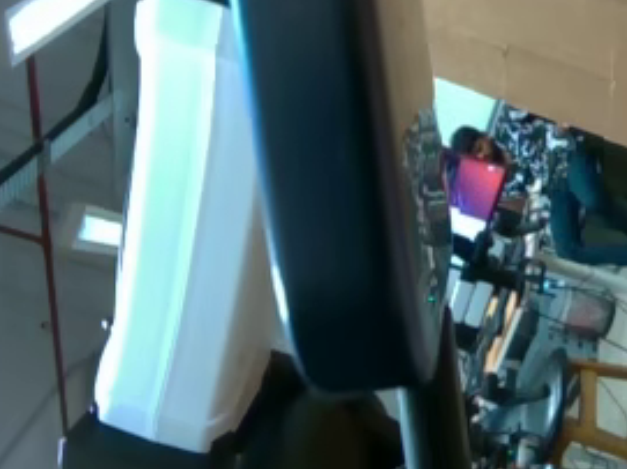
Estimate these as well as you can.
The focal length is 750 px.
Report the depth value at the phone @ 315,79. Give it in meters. 0.047
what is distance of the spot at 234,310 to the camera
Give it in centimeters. 29.1
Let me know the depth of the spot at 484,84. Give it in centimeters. 81.0
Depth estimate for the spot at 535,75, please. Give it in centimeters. 77.5
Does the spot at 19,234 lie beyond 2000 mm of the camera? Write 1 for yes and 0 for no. 1
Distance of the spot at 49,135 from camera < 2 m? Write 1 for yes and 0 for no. 0
